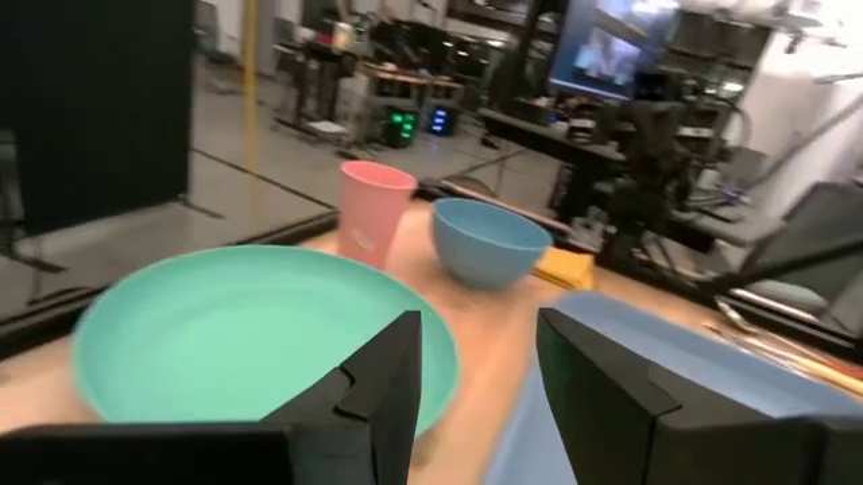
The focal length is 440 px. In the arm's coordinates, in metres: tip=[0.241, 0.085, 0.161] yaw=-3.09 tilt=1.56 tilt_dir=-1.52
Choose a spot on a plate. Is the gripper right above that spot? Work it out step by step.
Plate: at (258, 330)
Spot straight below the gripper: below the picture
Error right in the picture ≈ -0.114 m
Error up in the picture ≈ 0.209 m
Picture right, in the arm's axes = (cos(yaw), sin(yaw)) = (cos(-3.09), sin(-3.09)) = (-0.999, -0.052)
Picture up, in the arm's axes = (-sin(yaw), cos(yaw)) = (0.052, -0.999)
Move = error right × picture right + error up × picture up = -0.114 × (-0.999, -0.052) + 0.209 × (0.052, -0.999) = (0.125, -0.203) m
New position = tip + move = (0.241, 0.085) + (0.125, -0.203) = (0.366, -0.118) m
Distance to move = √(0.125² + (-0.203)²) = 0.238 m
Lined up (within 0.02 m)? 0.238 ≥ 0.02, so no
